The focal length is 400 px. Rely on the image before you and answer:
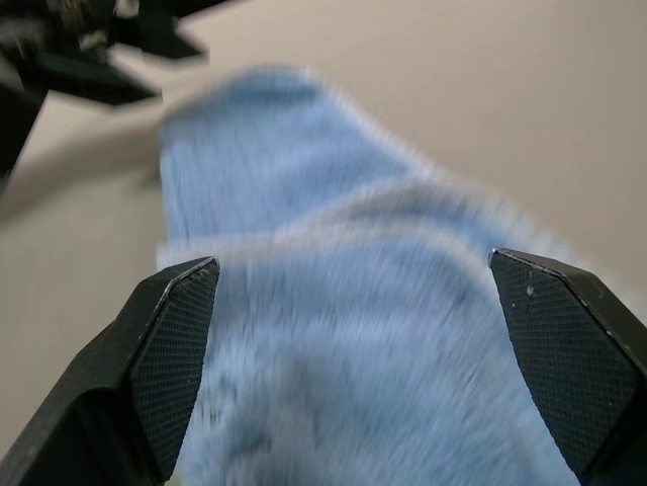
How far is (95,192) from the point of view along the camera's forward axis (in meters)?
0.256

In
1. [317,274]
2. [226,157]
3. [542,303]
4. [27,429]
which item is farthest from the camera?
[226,157]

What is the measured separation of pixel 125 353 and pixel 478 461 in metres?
0.082

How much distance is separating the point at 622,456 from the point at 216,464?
0.089m

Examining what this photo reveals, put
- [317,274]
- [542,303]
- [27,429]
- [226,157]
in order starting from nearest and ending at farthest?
[27,429]
[542,303]
[317,274]
[226,157]

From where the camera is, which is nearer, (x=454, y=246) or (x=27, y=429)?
(x=27, y=429)

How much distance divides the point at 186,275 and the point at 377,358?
0.062 m

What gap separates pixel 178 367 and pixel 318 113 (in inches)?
7.01

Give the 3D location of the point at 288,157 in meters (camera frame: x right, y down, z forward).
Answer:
(-0.015, -0.043, 0.202)

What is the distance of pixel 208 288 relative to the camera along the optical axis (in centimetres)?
9.7

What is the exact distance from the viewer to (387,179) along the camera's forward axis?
0.560 feet

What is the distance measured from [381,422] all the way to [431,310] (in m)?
0.038

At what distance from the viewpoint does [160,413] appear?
2.60 inches

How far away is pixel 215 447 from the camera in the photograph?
10.8 cm

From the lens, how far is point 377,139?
0.645ft

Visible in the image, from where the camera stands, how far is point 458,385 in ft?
0.346

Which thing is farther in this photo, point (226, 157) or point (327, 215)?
point (226, 157)

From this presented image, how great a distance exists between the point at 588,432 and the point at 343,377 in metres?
0.062

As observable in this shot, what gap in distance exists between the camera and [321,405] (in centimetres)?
11.1

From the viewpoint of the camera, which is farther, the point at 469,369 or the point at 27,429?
the point at 469,369

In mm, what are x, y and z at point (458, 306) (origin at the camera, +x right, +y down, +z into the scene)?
(45, 20, 128)

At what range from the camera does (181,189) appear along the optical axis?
0.204 meters

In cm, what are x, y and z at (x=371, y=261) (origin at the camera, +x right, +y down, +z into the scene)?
(1.8, 0.6, 13.5)
